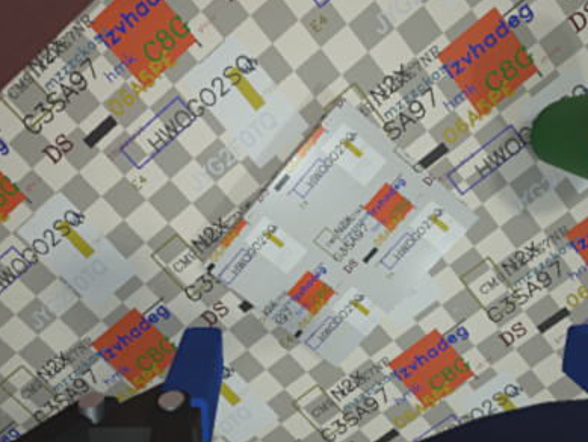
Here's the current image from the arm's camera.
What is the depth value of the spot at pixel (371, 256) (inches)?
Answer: roughly 12.4 in
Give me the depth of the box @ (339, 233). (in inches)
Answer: roughly 12.1 in
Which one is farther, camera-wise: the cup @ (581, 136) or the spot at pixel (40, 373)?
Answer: the spot at pixel (40, 373)
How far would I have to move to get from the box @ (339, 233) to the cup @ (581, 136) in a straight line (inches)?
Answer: roughly 6.3 in
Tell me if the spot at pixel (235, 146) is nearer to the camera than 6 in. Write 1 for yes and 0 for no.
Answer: 0
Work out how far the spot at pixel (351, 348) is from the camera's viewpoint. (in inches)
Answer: roughly 13.1 in
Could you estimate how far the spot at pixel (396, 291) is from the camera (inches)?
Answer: roughly 12.7 in
